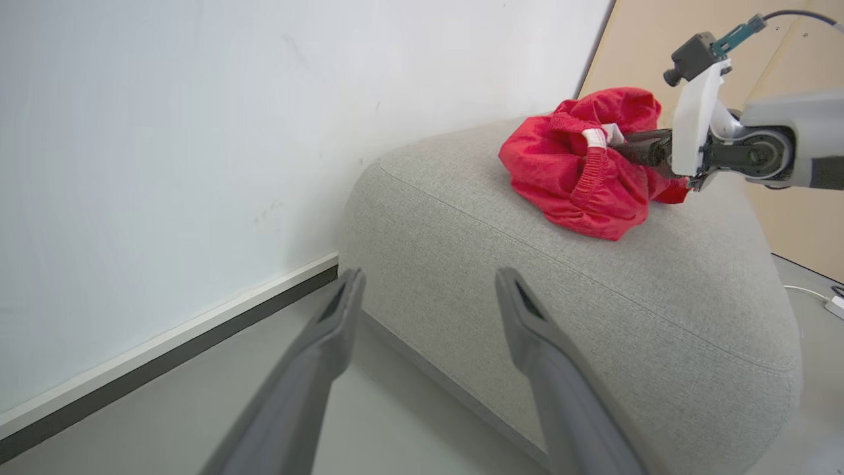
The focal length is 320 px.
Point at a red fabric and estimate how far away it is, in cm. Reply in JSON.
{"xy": [590, 190], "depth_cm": 31.5}
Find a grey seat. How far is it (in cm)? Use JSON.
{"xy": [666, 301], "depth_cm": 29.0}
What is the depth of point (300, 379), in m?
0.066
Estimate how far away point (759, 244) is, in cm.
37.6
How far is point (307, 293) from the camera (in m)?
0.654
